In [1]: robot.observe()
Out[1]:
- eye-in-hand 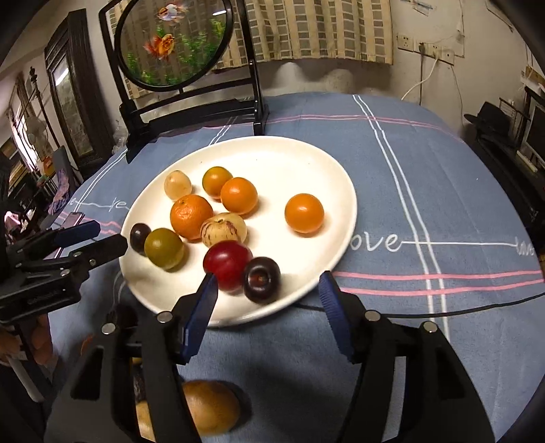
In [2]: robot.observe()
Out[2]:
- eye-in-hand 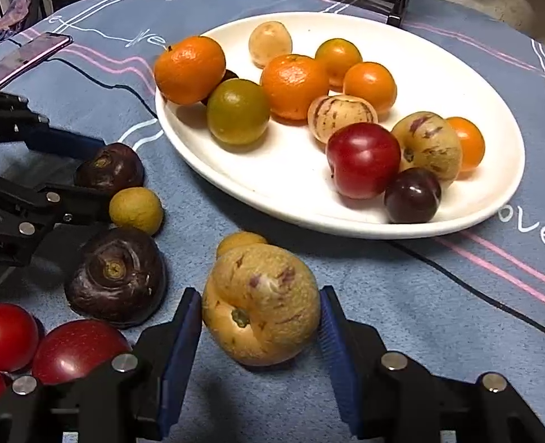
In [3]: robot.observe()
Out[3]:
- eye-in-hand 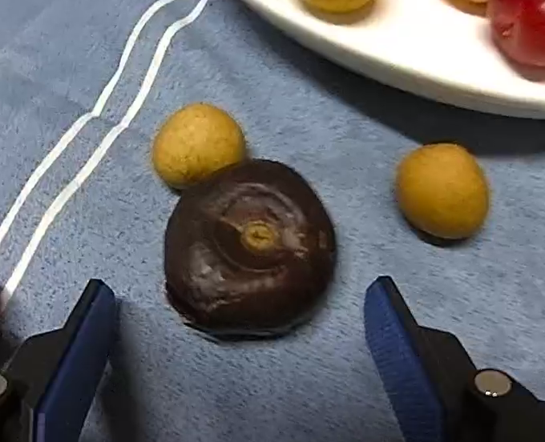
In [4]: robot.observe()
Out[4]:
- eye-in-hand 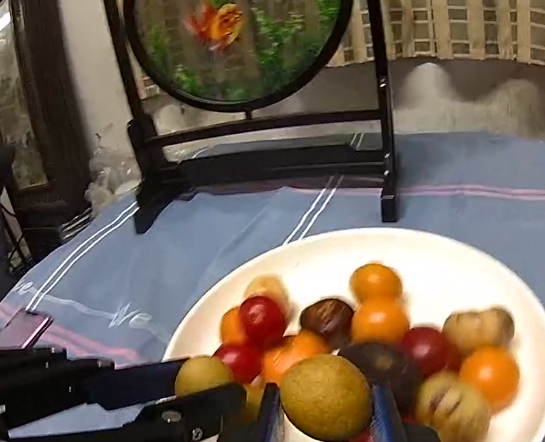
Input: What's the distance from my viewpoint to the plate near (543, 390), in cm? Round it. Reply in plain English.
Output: The camera sees the plate near (543, 390) at a depth of 16 cm.
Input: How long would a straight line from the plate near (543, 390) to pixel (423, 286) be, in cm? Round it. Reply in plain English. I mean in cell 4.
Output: The straight-line distance between the plate near (543, 390) and pixel (423, 286) is 13 cm.
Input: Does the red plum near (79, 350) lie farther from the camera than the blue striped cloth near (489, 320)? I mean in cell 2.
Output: nope
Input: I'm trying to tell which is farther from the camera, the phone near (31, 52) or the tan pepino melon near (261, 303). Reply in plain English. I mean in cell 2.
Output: Between the phone near (31, 52) and the tan pepino melon near (261, 303), the object deeper in the scene is the phone.
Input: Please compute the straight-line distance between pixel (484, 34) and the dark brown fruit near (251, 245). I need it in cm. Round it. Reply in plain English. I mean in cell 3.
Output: Straight-line distance, pixel (484, 34) to the dark brown fruit near (251, 245): 13 cm.
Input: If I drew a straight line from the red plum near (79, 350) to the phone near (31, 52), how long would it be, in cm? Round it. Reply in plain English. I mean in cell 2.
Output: Taking depth into account, the red plum near (79, 350) and the phone near (31, 52) are 39 cm apart.
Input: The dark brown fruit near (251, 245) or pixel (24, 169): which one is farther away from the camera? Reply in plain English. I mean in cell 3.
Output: Of the dark brown fruit near (251, 245) and pixel (24, 169), the one farther from the camera is pixel (24, 169).
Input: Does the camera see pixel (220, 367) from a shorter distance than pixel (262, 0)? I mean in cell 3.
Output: yep
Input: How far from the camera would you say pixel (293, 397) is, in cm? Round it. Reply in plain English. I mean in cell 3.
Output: Pixel (293, 397) has a depth from the camera of 12 cm.
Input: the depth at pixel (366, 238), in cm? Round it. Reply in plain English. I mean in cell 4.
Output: The estimated depth of pixel (366, 238) from the camera is 33 cm.
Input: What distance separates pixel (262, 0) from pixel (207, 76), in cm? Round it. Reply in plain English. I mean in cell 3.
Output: The real-world distance between pixel (262, 0) and pixel (207, 76) is approximately 4 cm.
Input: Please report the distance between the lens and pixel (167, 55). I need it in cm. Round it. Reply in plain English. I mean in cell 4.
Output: From where the picture was taken, pixel (167, 55) is about 49 cm away.
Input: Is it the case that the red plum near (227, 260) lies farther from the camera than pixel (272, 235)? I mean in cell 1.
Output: nope
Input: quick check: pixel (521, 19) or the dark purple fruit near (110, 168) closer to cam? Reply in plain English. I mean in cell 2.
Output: Of the two, pixel (521, 19) and the dark purple fruit near (110, 168), the one nearest the camera is the dark purple fruit near (110, 168).
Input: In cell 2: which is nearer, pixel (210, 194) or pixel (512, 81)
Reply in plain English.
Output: Of pixel (210, 194) and pixel (512, 81), nearest the camera position is pixel (210, 194).
